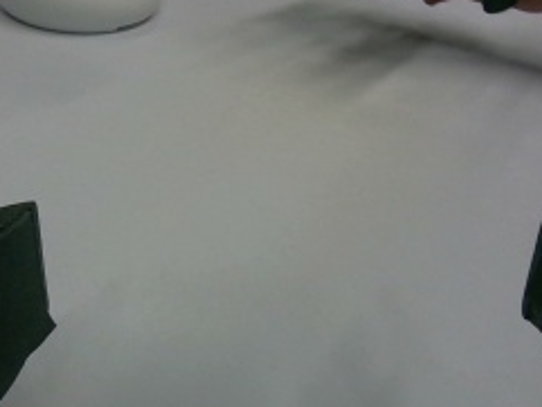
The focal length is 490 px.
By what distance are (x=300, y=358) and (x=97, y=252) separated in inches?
3.34

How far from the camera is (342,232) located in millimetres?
216

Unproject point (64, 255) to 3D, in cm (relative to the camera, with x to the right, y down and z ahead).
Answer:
(-7.8, 2.0, 17.9)

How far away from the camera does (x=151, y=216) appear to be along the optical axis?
203 millimetres

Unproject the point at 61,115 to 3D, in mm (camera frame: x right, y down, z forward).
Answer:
(-109, -46, 247)

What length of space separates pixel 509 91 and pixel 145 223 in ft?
0.947

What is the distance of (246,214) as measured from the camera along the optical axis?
0.704 ft

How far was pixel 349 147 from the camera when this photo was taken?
269mm

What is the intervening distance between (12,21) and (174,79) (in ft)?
0.421

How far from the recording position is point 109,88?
0.897ft

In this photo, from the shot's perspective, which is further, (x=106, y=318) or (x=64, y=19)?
(x=64, y=19)

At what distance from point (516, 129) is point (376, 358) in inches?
8.43

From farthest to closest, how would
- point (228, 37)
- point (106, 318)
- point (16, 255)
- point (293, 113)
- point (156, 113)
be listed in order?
point (228, 37) > point (293, 113) > point (156, 113) > point (106, 318) > point (16, 255)

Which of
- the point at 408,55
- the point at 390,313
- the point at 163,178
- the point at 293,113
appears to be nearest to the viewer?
the point at 390,313

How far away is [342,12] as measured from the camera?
43.1 cm

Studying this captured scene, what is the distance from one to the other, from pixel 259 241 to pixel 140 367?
73 mm

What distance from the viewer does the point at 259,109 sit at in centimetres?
28.4

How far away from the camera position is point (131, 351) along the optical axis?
155 millimetres

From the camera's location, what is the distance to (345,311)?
184 mm

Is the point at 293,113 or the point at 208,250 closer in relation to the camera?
the point at 208,250

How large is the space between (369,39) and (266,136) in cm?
17.9

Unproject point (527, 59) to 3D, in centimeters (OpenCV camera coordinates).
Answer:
(21.0, -11.8, 41.4)

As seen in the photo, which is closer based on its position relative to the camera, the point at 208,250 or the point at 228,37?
the point at 208,250
